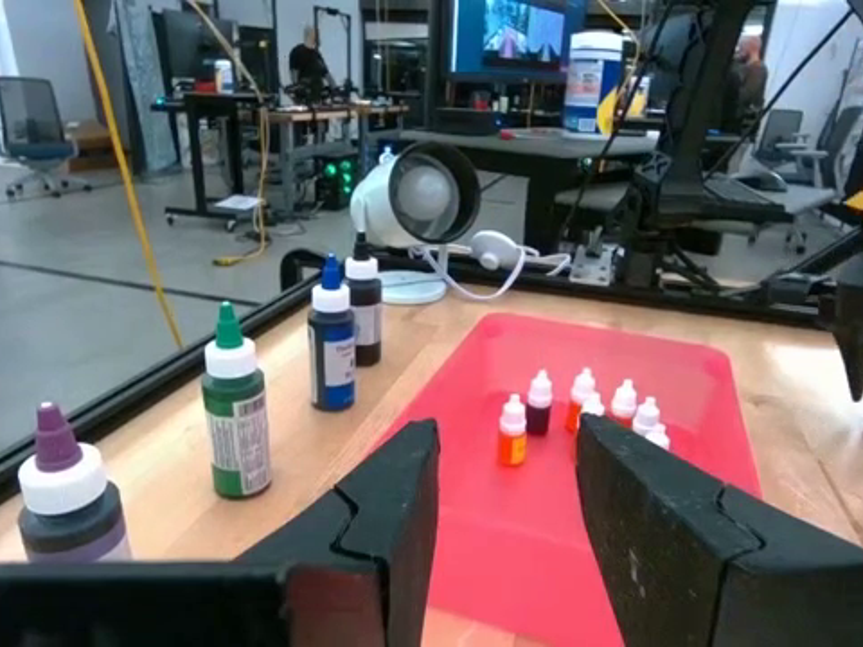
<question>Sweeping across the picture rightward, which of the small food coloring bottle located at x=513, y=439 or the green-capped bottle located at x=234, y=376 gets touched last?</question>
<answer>the small food coloring bottle</answer>
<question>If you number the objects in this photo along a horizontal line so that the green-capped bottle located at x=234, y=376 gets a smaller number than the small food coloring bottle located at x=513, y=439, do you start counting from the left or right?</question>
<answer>left</answer>
